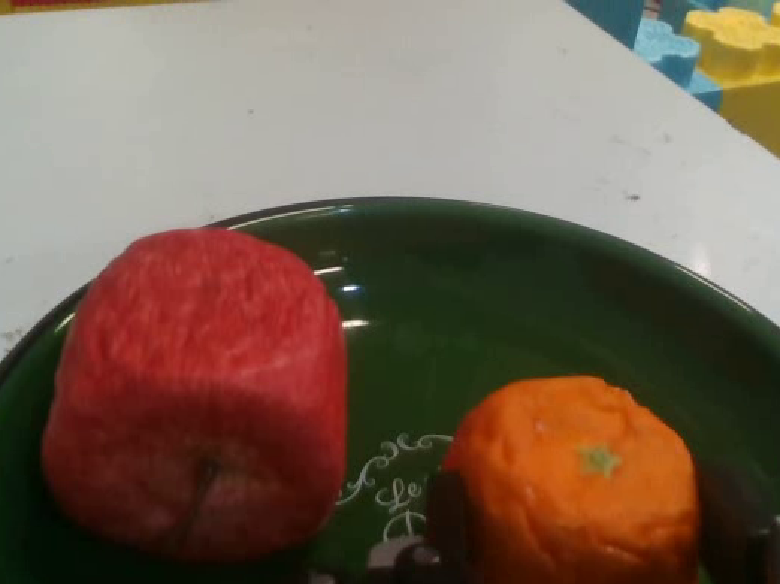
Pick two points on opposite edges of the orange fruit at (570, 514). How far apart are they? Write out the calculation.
Physical span ≈ 4.1 cm
Edge pixels: (472, 517), (698, 511)
Apparent span = sqrt((698 - 472)^2 + (517 - 511)^2) = 226 px
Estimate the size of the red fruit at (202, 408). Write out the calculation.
Physical span ≈ 7.5 cm
Edge pixels: (173, 554), (239, 234)
Apparent span = sqrt((239 - 173)^2 + (554 - 234)^2) = 327 px
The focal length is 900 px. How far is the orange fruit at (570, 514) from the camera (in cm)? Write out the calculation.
Distance from the camera = focal length * physical span / apparent span = 900 * 4.1 / 226 = 16.3 cm
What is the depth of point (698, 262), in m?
0.341
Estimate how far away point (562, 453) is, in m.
0.173
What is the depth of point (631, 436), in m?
0.179
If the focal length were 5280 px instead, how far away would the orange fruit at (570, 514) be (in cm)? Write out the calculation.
Distance from the camera = focal length * physical span / apparent span = 5280 * 4.1 / 226 = 95.8 cm
